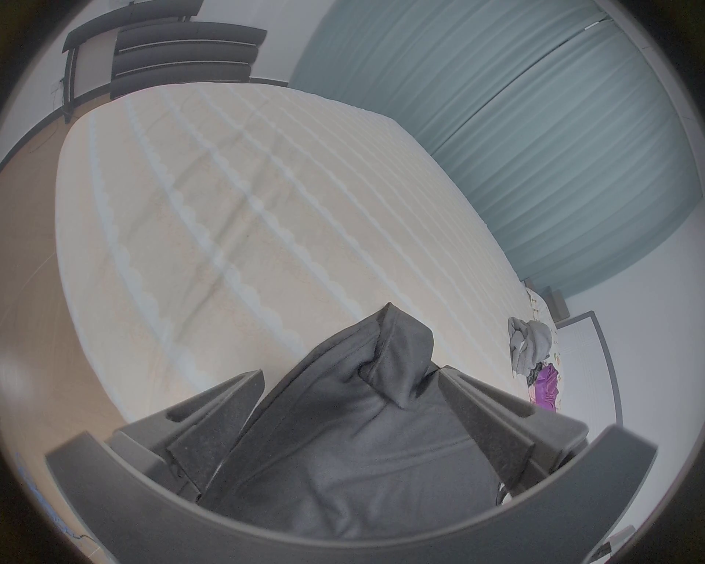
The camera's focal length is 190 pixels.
Along the viewing direction, how far away is the spot at pixel (244, 210)?
A: 39 cm B: 19 cm C: 79 cm D: 161 cm

B: 19 cm

Along the viewing direction, how far away is the spot at pixel (270, 384)?
A: 7 cm B: 14 cm

B: 14 cm

What's the depth to the spot at pixel (436, 115)?
A: 211 cm B: 102 cm

B: 102 cm

